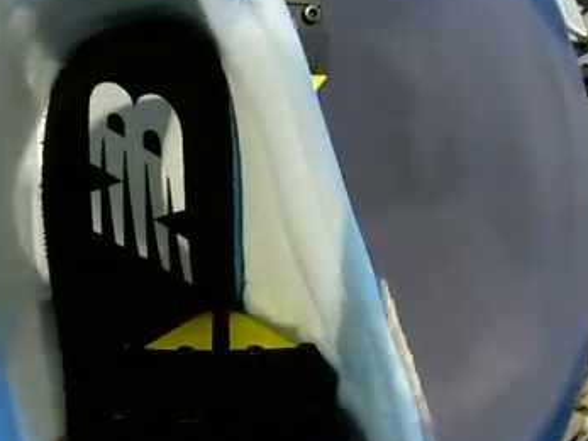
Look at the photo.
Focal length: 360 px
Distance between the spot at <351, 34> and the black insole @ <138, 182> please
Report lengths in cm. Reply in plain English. The distance is about 12.3 cm.
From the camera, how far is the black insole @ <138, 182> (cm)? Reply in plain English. 9.3 cm from the camera.
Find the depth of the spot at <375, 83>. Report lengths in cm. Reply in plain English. Approximately 15.9 cm.
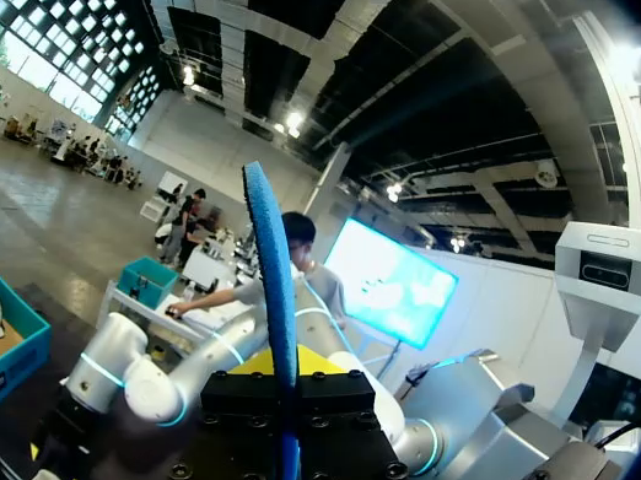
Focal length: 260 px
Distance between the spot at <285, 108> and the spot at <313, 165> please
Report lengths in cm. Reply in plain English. The distance is about 195.1 cm.
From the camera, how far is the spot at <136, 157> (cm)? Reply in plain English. 645.3 cm from the camera.
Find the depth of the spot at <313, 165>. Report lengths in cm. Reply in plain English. Approximately 772.8 cm.
